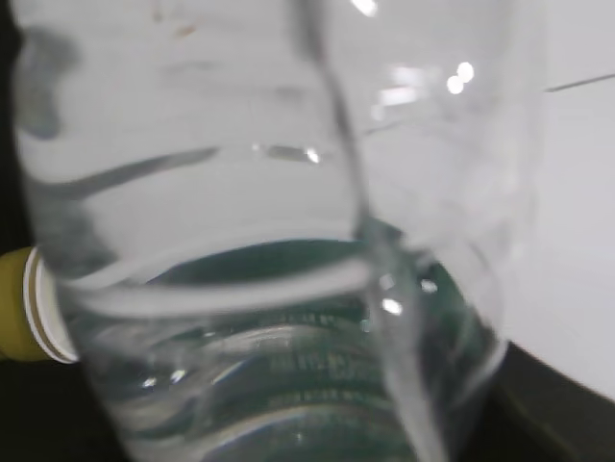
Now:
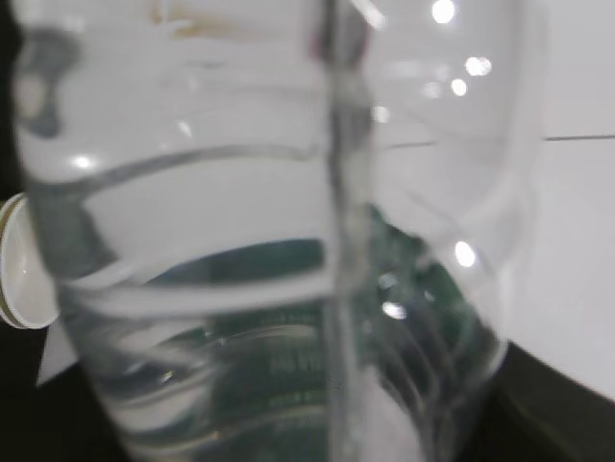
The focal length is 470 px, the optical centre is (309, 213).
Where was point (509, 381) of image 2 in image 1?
on the gripper
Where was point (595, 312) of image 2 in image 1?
out of view
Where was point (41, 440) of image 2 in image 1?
on the gripper
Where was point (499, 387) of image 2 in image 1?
on the gripper
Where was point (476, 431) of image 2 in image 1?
on the gripper
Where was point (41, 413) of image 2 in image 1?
on the gripper
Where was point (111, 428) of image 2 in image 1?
on the gripper
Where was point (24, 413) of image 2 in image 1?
on the gripper
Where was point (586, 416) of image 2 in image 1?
on the gripper
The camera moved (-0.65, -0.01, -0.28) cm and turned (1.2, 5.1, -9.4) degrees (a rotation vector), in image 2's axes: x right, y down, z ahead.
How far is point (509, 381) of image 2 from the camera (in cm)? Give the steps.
Same point in image 1: it moves with the camera, so can't triangulate
Depth by eye: about 7.2 cm
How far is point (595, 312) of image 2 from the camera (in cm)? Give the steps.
Same point in image 1: out of view, so can't triangulate
Depth by eye: about 35.3 cm
